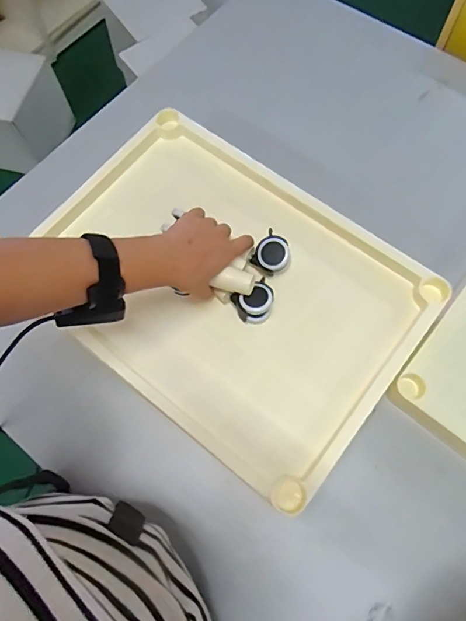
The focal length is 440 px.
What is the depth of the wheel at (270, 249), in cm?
56.3
